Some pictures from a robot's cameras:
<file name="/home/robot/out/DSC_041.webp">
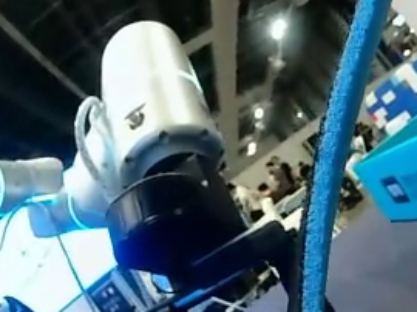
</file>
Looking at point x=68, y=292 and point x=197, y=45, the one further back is point x=197, y=45.
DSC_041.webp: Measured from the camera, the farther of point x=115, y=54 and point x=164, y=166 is point x=115, y=54.
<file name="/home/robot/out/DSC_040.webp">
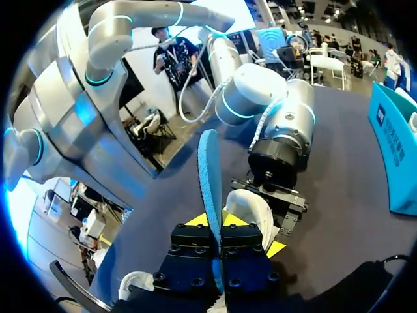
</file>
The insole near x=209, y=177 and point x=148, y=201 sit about 1.2 feet from each other.
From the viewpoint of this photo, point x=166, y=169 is 1.4 feet away.
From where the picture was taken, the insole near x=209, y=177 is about 0.3 feet away.
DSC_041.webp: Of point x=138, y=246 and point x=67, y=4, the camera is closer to point x=138, y=246.
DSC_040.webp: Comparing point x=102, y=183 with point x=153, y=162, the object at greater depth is point x=153, y=162.
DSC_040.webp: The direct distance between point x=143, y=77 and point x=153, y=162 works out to 6.8 feet.
